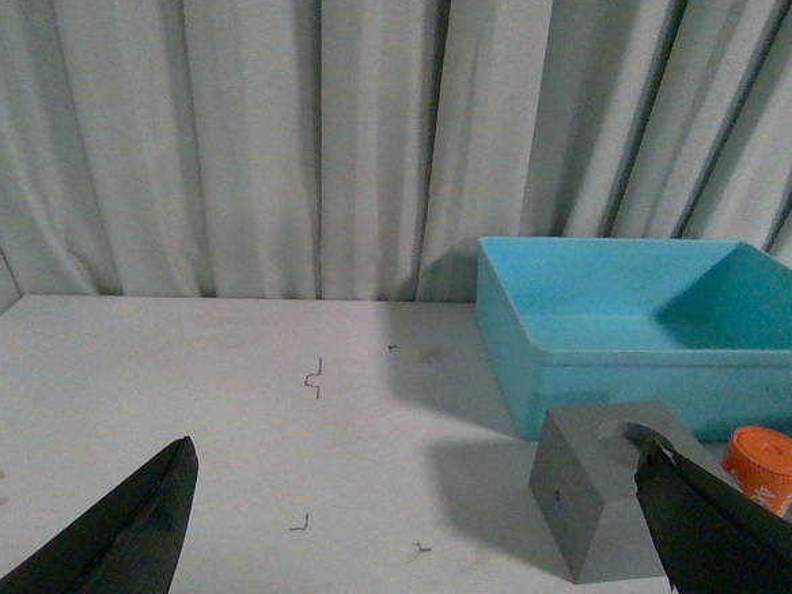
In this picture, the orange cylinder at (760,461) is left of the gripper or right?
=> right
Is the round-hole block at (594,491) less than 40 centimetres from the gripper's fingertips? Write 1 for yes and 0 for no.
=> 1
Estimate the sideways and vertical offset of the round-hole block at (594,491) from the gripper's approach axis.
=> right 13.5 centimetres, down 17.9 centimetres
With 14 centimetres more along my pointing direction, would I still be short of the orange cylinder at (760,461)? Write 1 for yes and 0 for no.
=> 1
